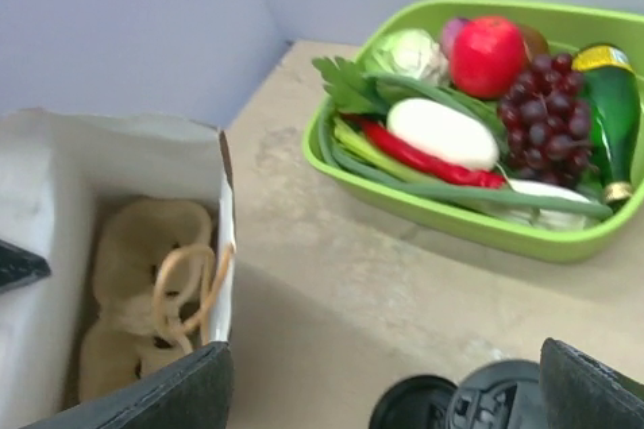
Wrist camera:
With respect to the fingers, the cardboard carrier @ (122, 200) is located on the left.
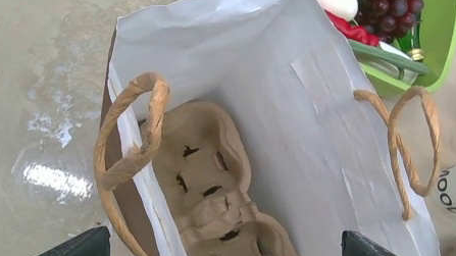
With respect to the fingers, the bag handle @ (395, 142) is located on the right.
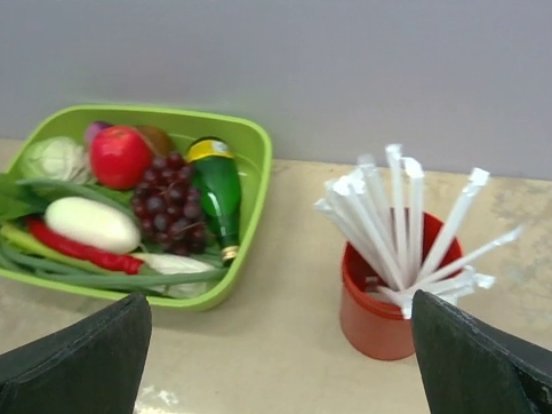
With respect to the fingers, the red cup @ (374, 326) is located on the right.
